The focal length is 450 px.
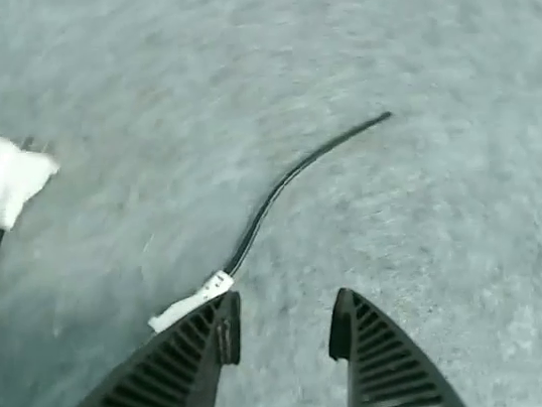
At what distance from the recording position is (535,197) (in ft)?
0.760

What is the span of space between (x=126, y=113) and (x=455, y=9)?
212mm

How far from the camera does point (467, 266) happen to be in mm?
216

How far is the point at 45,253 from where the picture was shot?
219 millimetres

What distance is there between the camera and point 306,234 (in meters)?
0.223

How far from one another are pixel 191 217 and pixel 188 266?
2.6cm

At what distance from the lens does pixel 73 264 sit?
8.53 inches

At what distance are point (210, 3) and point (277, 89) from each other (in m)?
0.081

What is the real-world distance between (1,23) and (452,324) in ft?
1.022

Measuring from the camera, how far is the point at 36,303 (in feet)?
0.683

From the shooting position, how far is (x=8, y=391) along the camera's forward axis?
19.2cm

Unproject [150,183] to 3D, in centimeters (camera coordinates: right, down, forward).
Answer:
(-6.2, -1.0, 23.6)

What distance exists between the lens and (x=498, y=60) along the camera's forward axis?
271 mm

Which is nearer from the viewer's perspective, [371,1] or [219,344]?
[219,344]

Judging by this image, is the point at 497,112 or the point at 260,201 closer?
the point at 260,201

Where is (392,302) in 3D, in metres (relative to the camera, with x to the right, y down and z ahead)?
(0.056, 0.046, 0.208)

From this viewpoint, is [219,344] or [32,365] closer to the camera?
[219,344]

